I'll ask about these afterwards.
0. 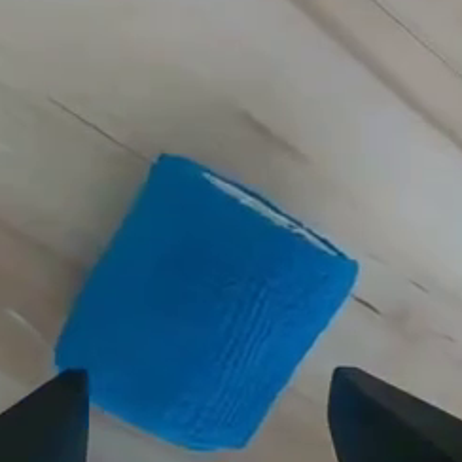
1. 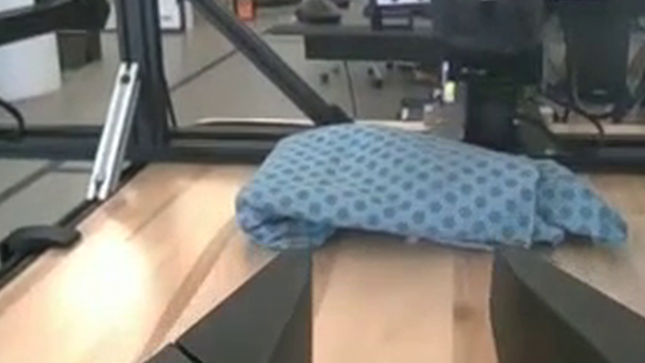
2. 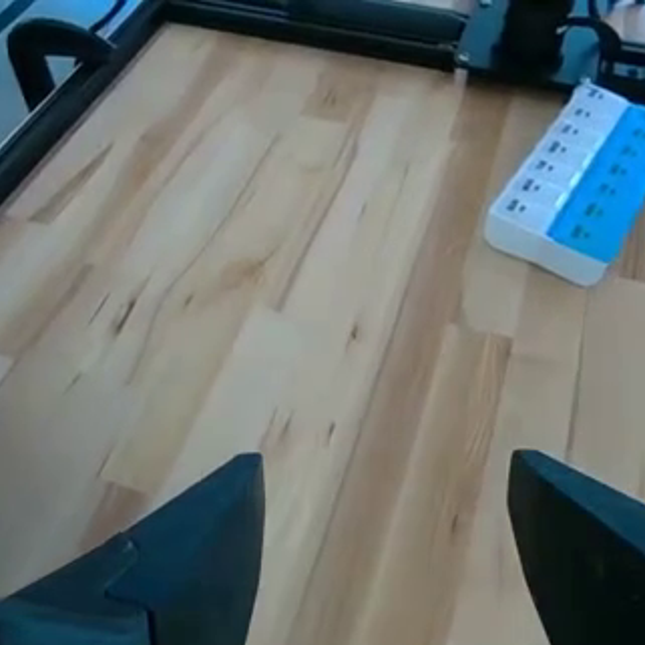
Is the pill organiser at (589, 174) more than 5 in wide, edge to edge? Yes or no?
no
